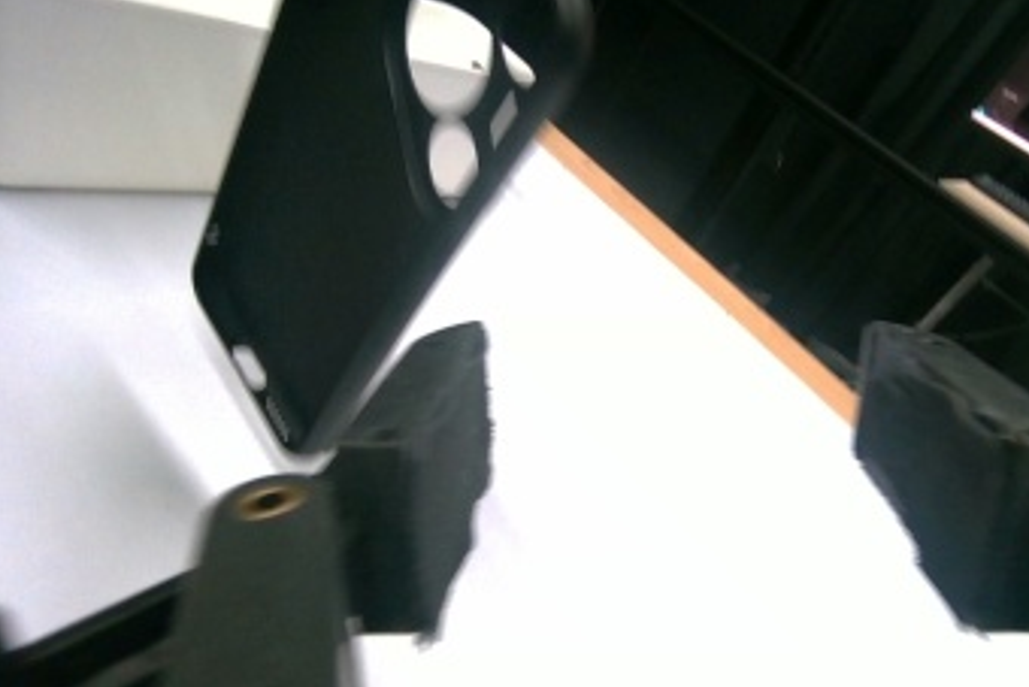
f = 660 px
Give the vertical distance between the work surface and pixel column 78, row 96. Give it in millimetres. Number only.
50
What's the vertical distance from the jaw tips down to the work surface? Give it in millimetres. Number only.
156
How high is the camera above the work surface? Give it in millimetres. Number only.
214
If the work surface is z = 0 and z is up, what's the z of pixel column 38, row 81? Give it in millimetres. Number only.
54
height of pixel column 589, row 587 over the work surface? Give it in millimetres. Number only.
0
